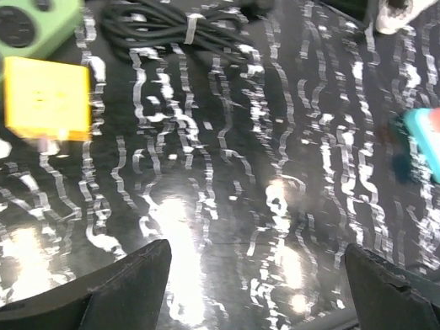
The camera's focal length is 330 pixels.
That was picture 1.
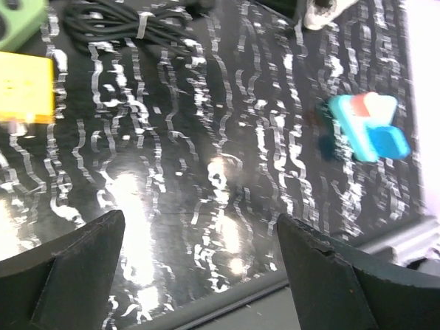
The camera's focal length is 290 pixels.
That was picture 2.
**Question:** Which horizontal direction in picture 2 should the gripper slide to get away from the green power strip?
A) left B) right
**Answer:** B)

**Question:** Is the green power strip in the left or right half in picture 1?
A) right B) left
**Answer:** B)

